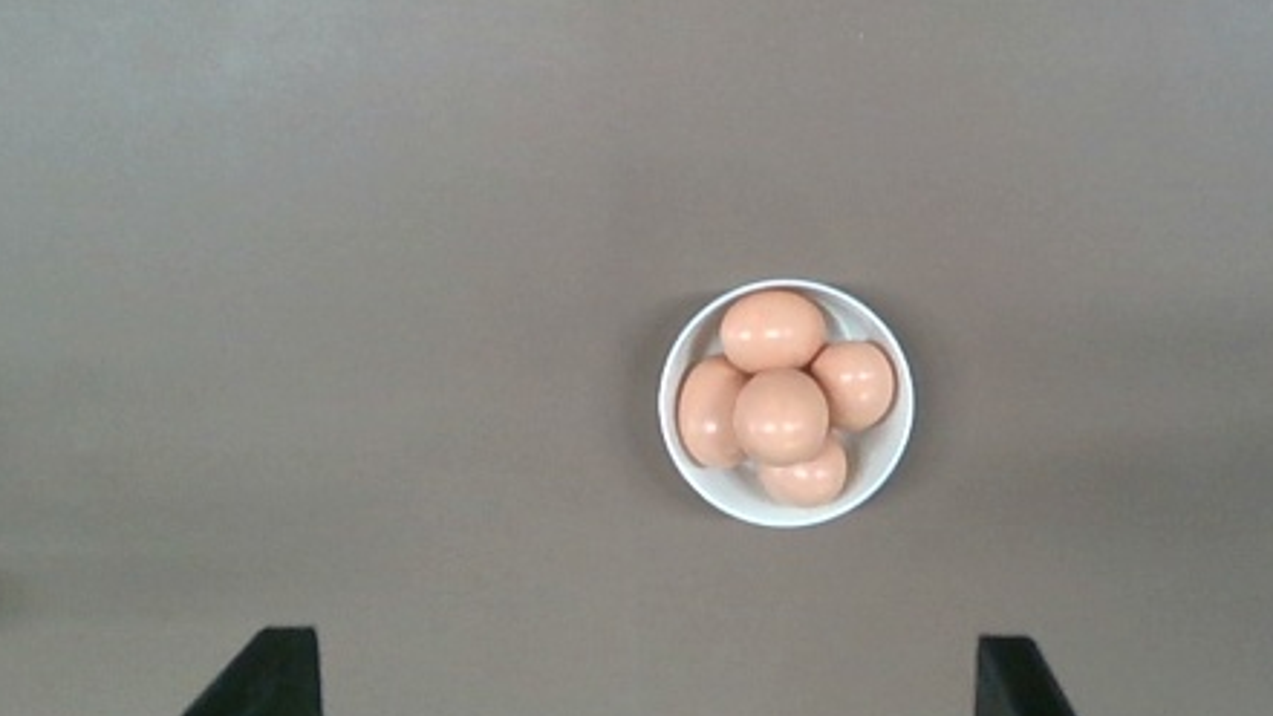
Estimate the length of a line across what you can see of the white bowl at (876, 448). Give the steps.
True span ~ 12.0 cm
Edges: (659, 404), (913, 404)
Span in pixels = 913 - 659 = 254 px
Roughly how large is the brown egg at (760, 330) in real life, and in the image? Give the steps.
True span ~ 4.8 cm
Edges: (723, 333), (824, 326)
Span in pixels = sqrt((824 - 723)**2 + (333 - 326)**2) = 101 px
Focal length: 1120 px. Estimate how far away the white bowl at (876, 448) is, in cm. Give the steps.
Depth = focal length * true span / span in pixels = 1120 * 12.0 / 254 = 52.9 cm
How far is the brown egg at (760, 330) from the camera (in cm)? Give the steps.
Depth = focal length * true span / span in pixels = 1120 * 4.8 / 101 = 53.2 cm
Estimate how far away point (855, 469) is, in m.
0.539
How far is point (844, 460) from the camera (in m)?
0.526
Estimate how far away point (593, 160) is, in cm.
55.6
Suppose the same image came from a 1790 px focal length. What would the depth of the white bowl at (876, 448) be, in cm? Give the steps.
Depth = focal length * true span / span in pixels = 1790 * 12.0 / 254 = 84.6 cm
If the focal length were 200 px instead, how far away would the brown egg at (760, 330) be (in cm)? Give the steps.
Depth = focal length * true span / span in pixels = 200 * 4.8 / 101 = 9.5 cm
